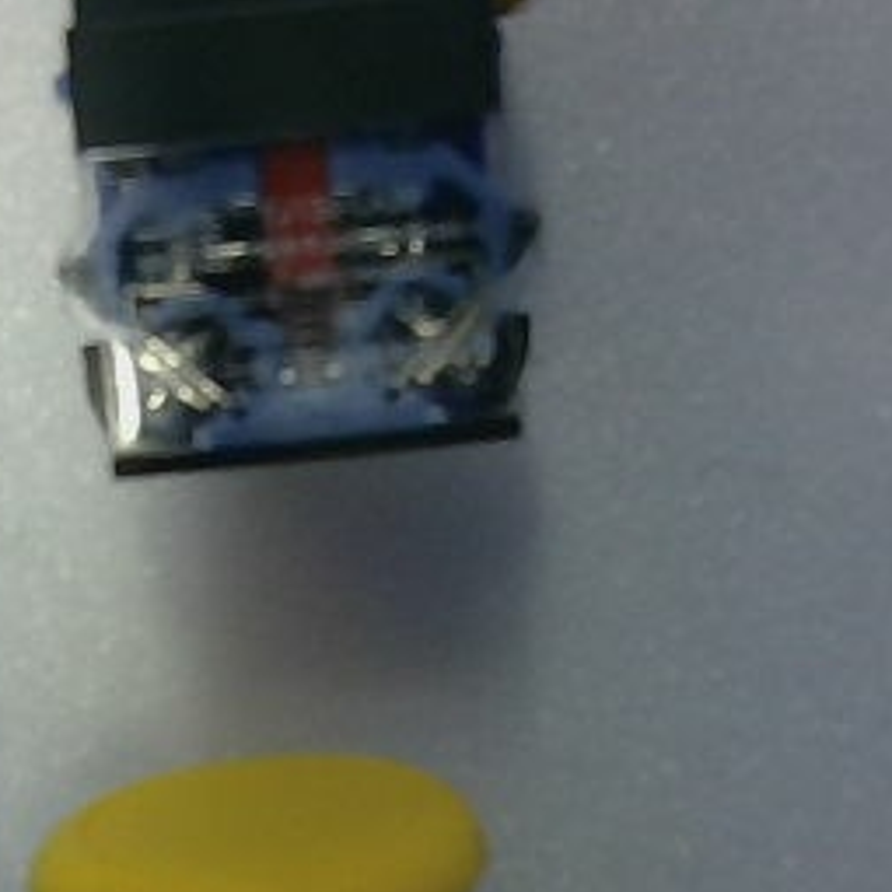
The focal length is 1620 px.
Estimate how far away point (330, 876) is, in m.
0.128
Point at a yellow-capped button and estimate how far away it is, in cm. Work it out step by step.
Position in the image: (288, 855)
Opposite edges: (29, 890), (480, 834)
Span in the image = √((480 − 29)² + (890 − 834)²) = 454 px
Physical span ≈ 3.9 cm
Distance from the camera = focal length × physical span ÷ span in the image = 1620 × 3.9 ÷ 454 = 13.9 cm
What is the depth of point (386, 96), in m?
0.122
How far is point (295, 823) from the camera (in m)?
0.140
